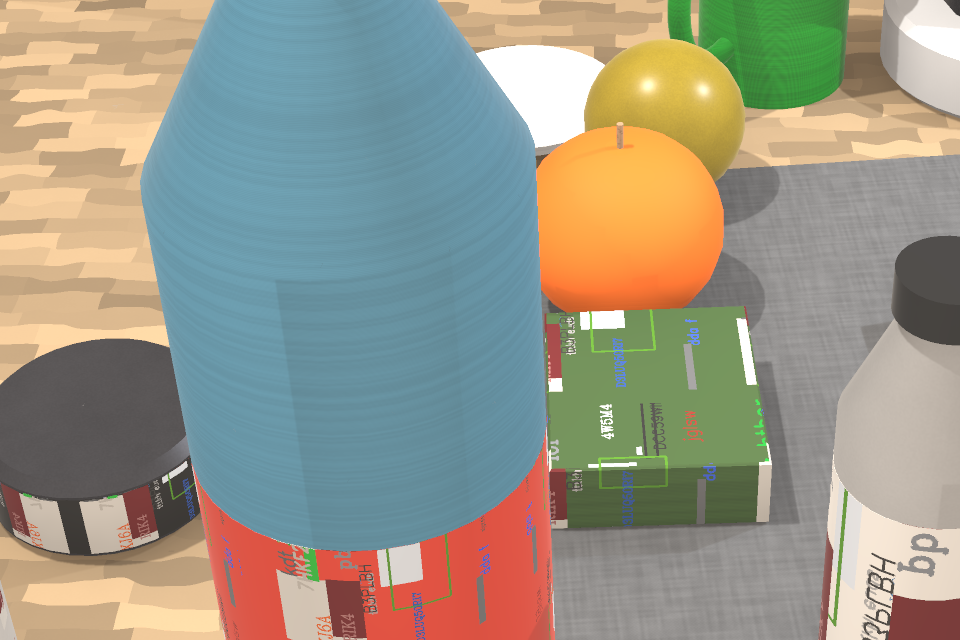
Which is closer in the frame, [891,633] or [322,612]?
[322,612]

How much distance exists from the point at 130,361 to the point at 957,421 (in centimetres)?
31.7

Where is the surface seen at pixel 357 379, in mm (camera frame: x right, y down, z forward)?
(-26, 13, 417)

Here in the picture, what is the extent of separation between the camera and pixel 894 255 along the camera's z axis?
785 millimetres

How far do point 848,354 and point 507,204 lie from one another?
1.149 ft

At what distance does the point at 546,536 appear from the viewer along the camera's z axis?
491 mm

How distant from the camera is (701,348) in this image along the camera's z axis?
701mm

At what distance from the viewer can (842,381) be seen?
0.725 m

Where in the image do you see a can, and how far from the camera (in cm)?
[95,449], 66.7 cm

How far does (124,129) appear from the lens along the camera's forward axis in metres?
0.895

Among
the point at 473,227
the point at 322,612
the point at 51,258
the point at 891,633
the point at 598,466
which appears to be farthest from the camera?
the point at 51,258

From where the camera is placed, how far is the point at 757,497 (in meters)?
0.661

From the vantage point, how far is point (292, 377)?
417mm

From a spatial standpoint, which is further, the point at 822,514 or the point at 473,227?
the point at 822,514

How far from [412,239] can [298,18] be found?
0.050m

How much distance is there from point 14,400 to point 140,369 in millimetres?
45

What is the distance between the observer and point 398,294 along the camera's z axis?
40.5 cm

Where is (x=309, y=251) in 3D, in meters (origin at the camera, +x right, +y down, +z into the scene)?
(-0.035, -0.014, 0.399)
